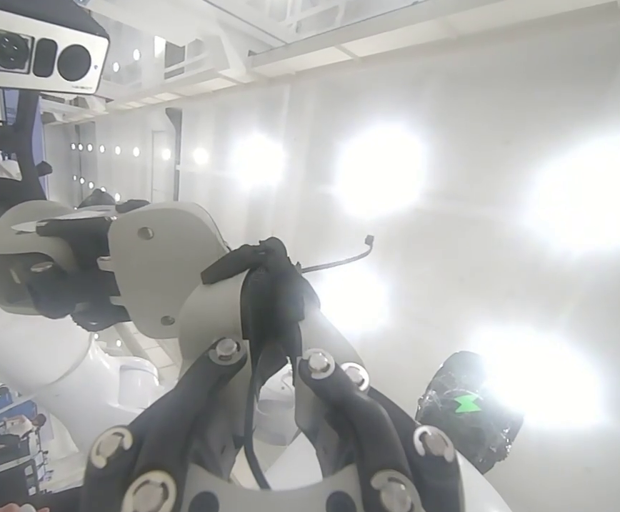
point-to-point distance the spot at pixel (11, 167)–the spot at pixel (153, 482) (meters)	0.20
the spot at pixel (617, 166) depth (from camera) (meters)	3.65
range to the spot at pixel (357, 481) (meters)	0.06
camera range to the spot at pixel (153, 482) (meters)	0.06
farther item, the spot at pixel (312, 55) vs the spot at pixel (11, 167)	spot at pixel (312, 55)
